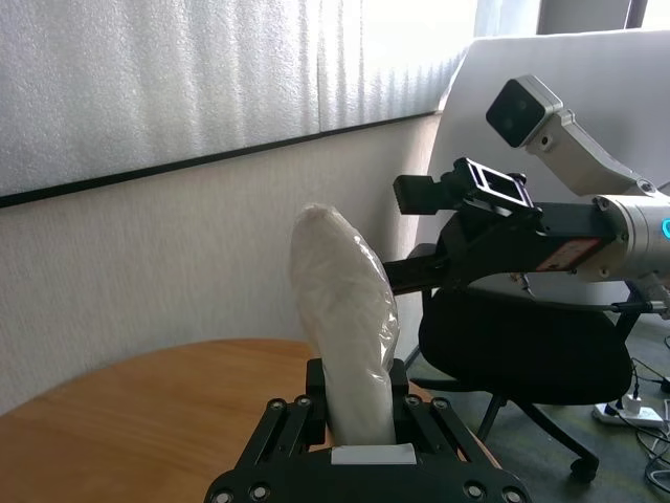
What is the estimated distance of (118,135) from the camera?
19.77 inches

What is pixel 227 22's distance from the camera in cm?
59.7

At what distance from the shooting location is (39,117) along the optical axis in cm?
42.7

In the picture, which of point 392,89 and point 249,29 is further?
point 392,89

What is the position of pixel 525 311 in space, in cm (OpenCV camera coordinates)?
(53.4, 15.3, 112.2)

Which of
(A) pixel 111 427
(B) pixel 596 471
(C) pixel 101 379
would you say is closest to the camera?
(A) pixel 111 427

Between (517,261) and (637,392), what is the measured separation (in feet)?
5.49

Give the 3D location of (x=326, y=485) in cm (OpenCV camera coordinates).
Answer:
(-0.1, 6.0, 10.6)

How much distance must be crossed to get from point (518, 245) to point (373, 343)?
119 millimetres

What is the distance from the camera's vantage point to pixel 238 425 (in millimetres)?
451

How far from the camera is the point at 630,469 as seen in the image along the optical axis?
1247 mm

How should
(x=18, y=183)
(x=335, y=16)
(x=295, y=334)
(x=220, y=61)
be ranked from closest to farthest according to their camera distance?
1. (x=18, y=183)
2. (x=220, y=61)
3. (x=335, y=16)
4. (x=295, y=334)

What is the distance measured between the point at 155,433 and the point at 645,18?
2.70m

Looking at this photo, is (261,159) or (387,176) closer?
(261,159)

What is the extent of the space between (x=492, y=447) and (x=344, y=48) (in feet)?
4.17

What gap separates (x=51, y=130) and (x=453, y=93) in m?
1.23

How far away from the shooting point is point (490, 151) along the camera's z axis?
4.169 ft

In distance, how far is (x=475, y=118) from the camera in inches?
51.12

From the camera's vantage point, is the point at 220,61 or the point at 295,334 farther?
the point at 295,334

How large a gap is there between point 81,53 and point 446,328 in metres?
1.01

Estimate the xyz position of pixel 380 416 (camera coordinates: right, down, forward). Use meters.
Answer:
(0.018, 0.057, 0.144)

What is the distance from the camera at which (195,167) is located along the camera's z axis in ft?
2.07

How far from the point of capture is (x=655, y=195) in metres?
0.27
